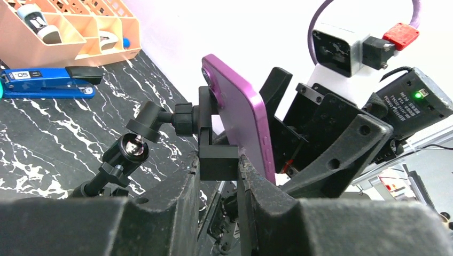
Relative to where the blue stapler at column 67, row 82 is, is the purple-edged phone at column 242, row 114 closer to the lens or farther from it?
Closer

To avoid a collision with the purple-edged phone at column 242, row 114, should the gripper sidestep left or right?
Left

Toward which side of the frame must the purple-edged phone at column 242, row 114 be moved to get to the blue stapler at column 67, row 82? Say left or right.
Left

